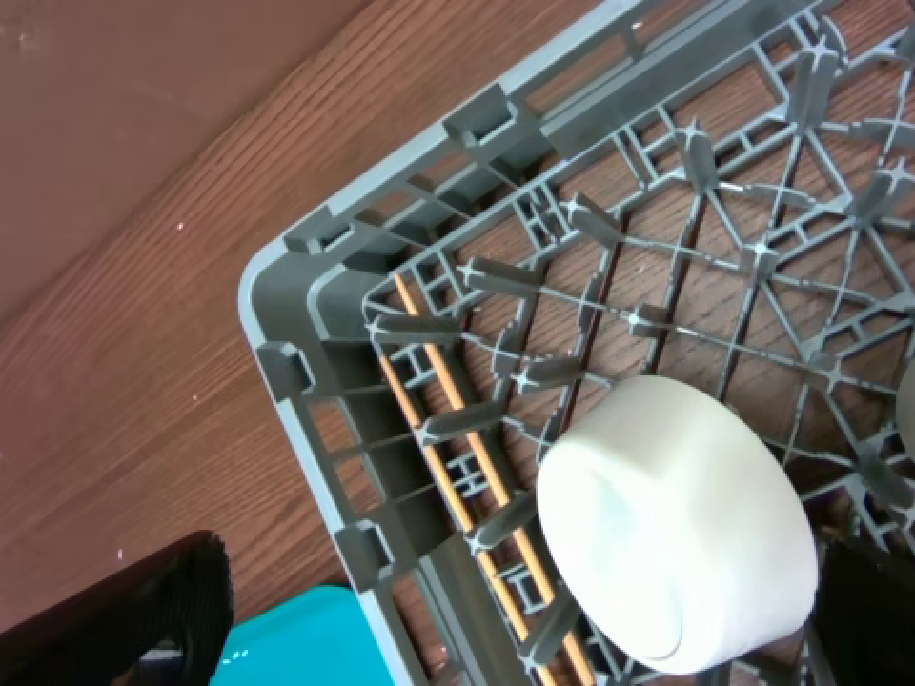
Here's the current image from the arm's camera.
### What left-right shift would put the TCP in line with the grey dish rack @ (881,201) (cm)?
Right 13.6 cm

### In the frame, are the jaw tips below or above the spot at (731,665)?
Above

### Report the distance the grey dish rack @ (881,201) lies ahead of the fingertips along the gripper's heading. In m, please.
0.166 m

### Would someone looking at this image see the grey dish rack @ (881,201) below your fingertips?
No

